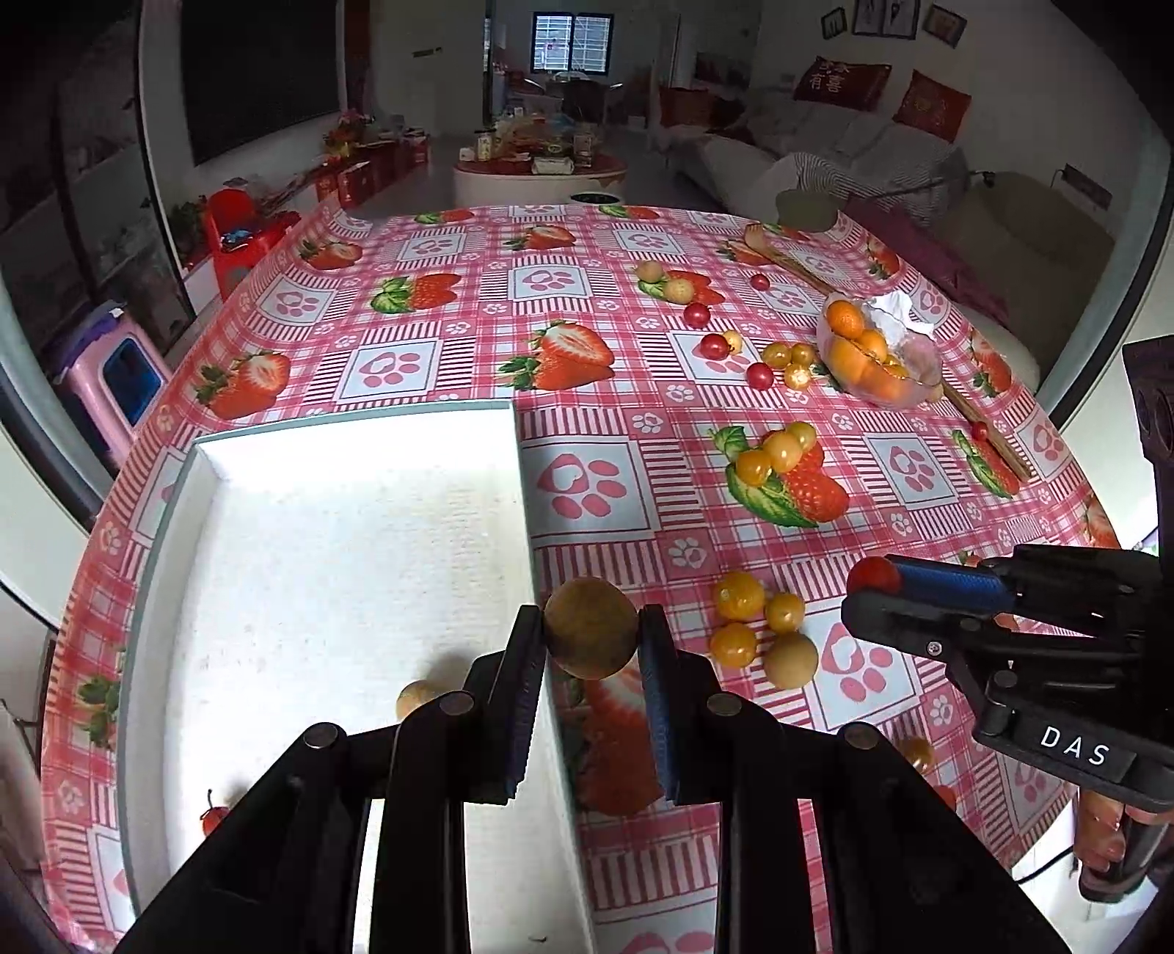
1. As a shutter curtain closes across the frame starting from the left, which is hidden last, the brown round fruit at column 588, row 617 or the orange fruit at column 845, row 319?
The orange fruit.
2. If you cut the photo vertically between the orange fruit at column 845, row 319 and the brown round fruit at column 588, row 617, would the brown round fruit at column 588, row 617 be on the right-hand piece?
No.
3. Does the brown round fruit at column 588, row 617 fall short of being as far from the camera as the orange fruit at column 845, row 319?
Yes.
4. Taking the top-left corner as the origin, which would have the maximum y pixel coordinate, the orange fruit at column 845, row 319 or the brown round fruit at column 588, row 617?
The brown round fruit.
